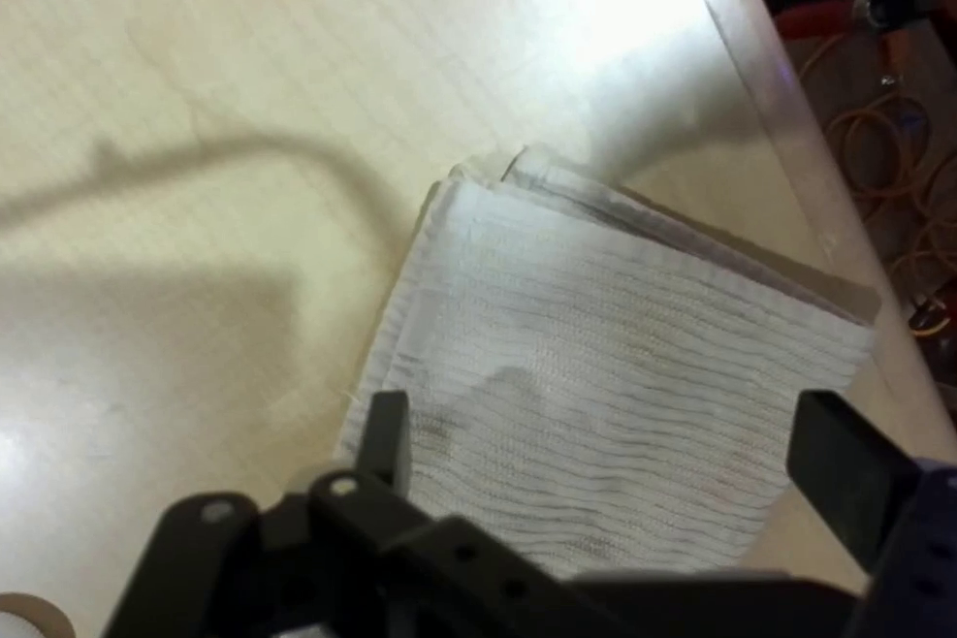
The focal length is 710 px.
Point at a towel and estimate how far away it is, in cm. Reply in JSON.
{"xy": [603, 352], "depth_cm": 27.5}
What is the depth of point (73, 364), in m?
0.27
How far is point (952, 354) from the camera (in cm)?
114.7
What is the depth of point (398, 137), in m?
0.26
